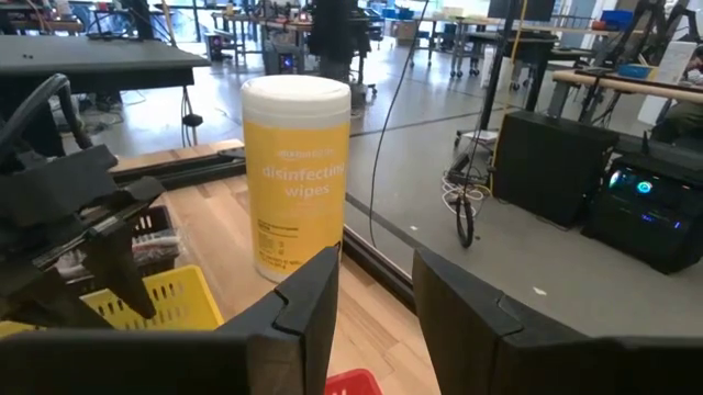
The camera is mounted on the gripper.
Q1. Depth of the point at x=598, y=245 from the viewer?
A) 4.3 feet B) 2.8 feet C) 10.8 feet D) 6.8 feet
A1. D)

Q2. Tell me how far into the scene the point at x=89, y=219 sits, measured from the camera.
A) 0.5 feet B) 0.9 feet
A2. B)

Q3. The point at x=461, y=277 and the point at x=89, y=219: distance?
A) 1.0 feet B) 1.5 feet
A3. A)

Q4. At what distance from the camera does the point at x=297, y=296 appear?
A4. 0.2 feet

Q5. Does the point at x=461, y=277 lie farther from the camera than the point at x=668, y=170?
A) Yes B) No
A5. B)

